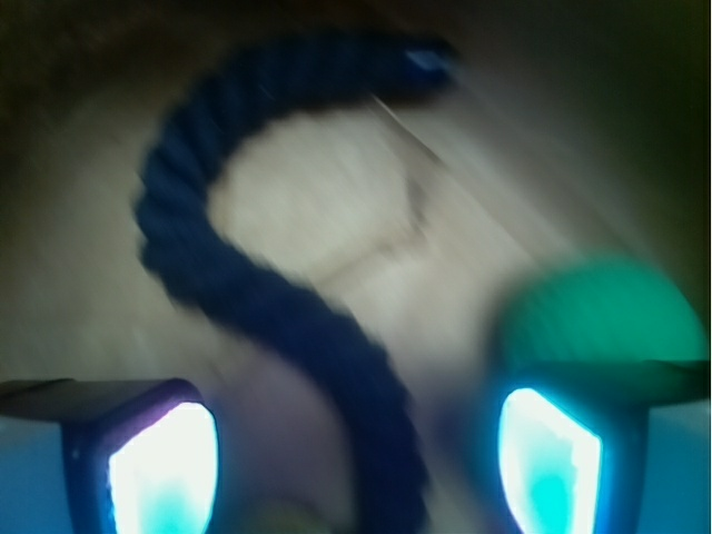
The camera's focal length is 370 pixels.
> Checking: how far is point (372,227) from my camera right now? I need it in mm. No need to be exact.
110 millimeters
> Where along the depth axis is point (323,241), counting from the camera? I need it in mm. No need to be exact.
108 millimeters
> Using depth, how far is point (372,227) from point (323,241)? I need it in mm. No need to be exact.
15 millimeters
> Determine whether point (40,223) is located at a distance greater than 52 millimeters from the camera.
yep
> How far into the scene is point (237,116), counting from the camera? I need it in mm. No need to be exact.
113 millimeters
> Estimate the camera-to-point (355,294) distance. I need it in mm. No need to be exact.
106 millimeters
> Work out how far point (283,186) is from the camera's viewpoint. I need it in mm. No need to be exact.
110 millimeters
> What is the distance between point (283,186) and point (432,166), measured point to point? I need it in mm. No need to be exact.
46 millimeters
